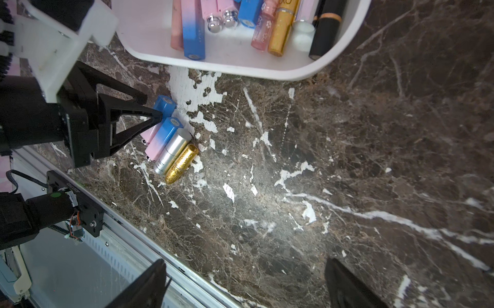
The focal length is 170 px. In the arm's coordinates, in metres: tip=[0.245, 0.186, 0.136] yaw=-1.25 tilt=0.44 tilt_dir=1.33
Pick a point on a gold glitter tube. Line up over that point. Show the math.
Gold glitter tube: pixel (191, 151)
Where the gripper would land: (285, 174)
Error right in the image ~ -0.127 m
Error up in the image ~ 0.019 m
Image right, in the arm's axes = (cos(yaw), sin(yaw)) = (cos(-1.25), sin(-1.25)) = (0.315, -0.949)
Image up, in the arm's axes = (-sin(yaw), cos(yaw)) = (0.949, 0.315)
Move = error right * image right + error up * image up = -0.127 * (0.315, -0.949) + 0.019 * (0.949, 0.315) = (-0.022, 0.127) m
New position = tip + move = (0.245, 0.186) + (-0.022, 0.127) = (0.223, 0.313) m
Length of the move = sqrt((-0.022)**2 + 0.127**2) = 0.129 m
Already lined up (within 0.02 m)? 0.129 >= 0.02, so no
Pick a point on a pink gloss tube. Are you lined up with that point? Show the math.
Pink gloss tube: pixel (265, 25)
Where the gripper would land: (285, 174)
Error right in the image ~ -0.028 m
Error up in the image ~ 0.153 m
Image right, in the arm's axes = (cos(yaw), sin(yaw)) = (cos(-1.25), sin(-1.25)) = (0.315, -0.949)
Image up, in the arm's axes = (-sin(yaw), cos(yaw)) = (0.949, 0.315)
Move = error right * image right + error up * image up = -0.028 * (0.315, -0.949) + 0.153 * (0.949, 0.315) = (0.136, 0.075) m
New position = tip + move = (0.245, 0.186) + (0.136, 0.075) = (0.381, 0.261) m
Length of the move = sqrt(0.136**2 + 0.075**2) = 0.155 m
Lined up (within 0.02 m)? 0.155 >= 0.02, so no
